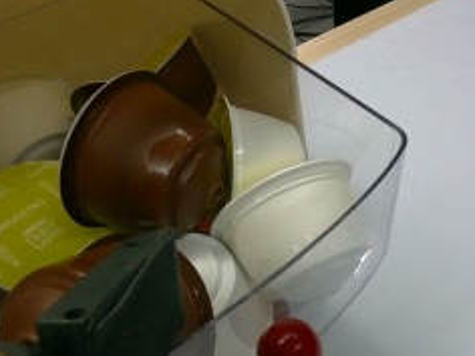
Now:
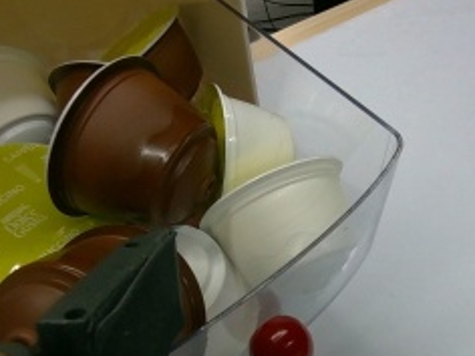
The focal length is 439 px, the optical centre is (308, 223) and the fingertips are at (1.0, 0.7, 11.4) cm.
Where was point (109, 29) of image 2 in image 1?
[130, 52]
